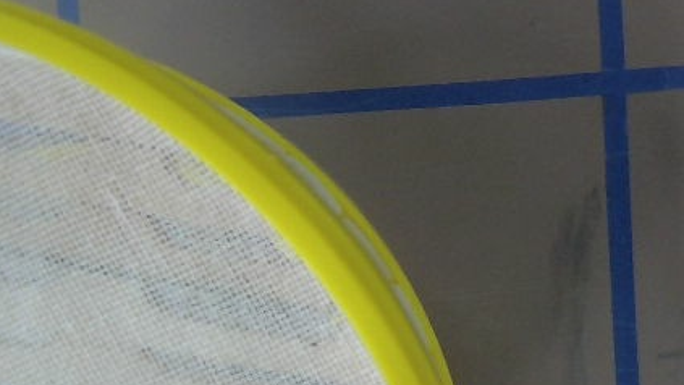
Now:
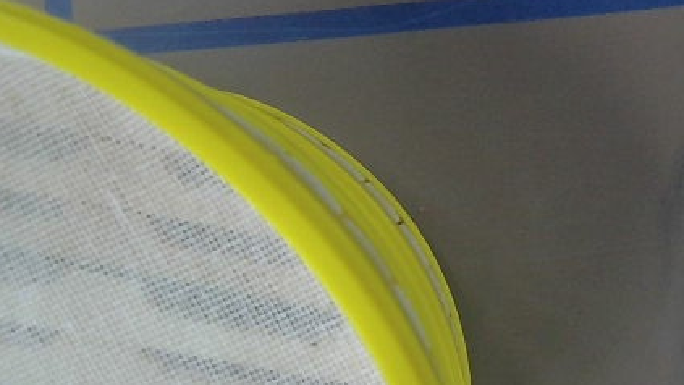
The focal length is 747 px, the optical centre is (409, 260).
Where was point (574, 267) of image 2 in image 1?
[483, 305]
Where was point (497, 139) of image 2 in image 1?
[421, 201]
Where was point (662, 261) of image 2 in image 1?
[553, 301]
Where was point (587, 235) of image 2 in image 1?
[493, 279]
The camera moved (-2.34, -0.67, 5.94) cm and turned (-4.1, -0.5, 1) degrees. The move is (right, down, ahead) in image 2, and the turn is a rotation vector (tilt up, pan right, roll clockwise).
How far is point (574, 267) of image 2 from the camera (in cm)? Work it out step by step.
In image 1: (483, 305)
Lens distortion: small
Corrected for the turn = (483, 305) rotated by (4.1, 0.5, -1) degrees = (490, 250)
Parallax in x = 490 - 574 = -84 px
Pixels from centre = 490 - 409 = 81 px
Depth = (focal length × move right - pixels from centre × move ahead) / parallax = (747 × (-2.34) - 81 × 5.94) / (-84) = (-1747.98 - 481.14) / (-84) = -2229.12 / (-84) = 26.5 cm
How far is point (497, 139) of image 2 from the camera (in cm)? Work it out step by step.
In image 1: (421, 201)
Lens distortion: small
Corrected for the turn = (421, 201) rotated by (4.1, 0.5, -1) degrees = (426, 147)
Parallax in x = 426 - 497 = -71 px
Pixels from centre = 426 - 409 = 17 px
Depth = (focal length × move right - pixels from centre × move ahead) / parallax = (747 × (-2.34) - 17 × 5.94) / (-71) = (-1747.98 - 100.98) / (-71) = -1848.96 / (-71) = 26.0 cm
